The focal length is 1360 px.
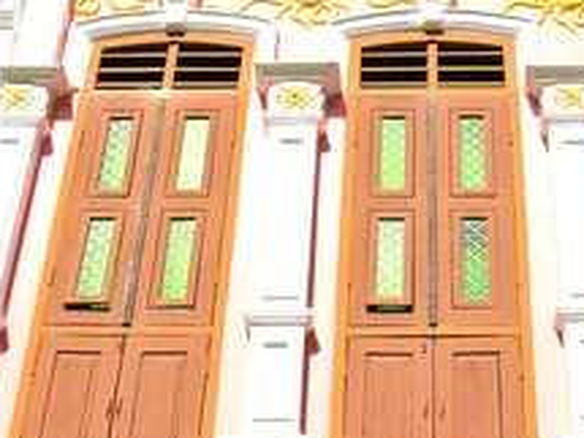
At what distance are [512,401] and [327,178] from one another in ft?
5.19

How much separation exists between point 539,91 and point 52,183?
8.39 ft

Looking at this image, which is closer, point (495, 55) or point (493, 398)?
point (493, 398)

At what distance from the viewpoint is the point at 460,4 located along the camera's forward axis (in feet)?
25.1

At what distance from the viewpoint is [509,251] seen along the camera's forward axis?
6612 millimetres

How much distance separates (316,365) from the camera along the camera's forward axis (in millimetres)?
6324

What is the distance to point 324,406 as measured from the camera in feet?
20.3

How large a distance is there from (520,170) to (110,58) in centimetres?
239

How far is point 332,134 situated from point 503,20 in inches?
47.7

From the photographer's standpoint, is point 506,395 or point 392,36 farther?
point 392,36

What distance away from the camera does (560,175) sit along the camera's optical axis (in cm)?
675

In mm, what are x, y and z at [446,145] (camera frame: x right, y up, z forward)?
(806, 380, 7056)

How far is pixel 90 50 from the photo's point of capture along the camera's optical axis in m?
7.66

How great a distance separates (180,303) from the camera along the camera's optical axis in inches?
261

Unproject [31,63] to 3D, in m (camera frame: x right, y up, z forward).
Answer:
(-1.37, 0.83, 7.36)

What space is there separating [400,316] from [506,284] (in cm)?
54

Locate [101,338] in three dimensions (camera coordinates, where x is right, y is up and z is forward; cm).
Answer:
(-88, -55, 654)

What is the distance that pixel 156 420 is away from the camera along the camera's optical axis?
6.27m

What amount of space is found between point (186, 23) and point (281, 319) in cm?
212

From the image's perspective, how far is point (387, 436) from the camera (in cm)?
608
